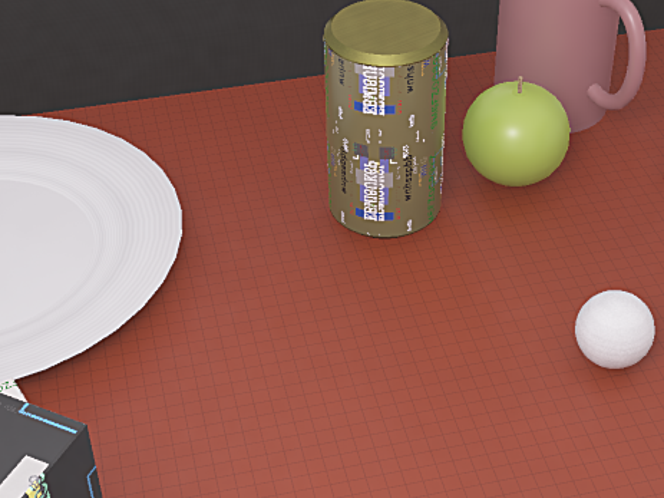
Is the ball at (x=614, y=329) nearer the camera than the mug at (x=568, y=16), or is it the reverse? Answer in a sentence.
=> Pretty sure it's the ball.
Is the surface at (x=135, y=155) less than 0.5 m away from where the picture was taken? Return a boolean.
=> false
How far are the surface at (x=415, y=52) and the ball at (x=614, y=329) from each other? Tell me briefly.
=> About 0.174 m apart.
Which would the camera see as farther away: the surface at (x=522, y=191) or the surface at (x=538, y=416)? Answer in a sentence.
=> That would be the surface at (x=522, y=191).
how far is it the mug at (x=568, y=16) to the surface at (x=522, y=191)
Tell me briefly.
=> About 0.106 m, straight-line.
